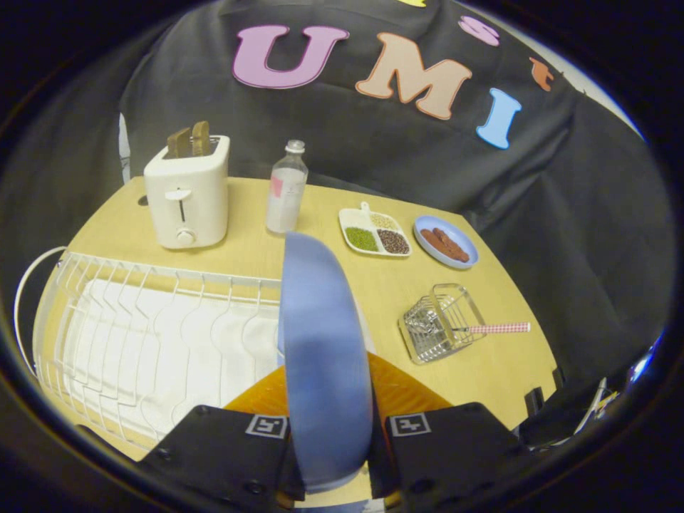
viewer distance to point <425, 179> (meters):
0.80
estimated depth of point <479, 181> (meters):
0.80
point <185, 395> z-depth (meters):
0.17
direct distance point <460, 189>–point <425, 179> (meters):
0.17
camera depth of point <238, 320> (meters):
0.27
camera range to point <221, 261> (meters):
0.35
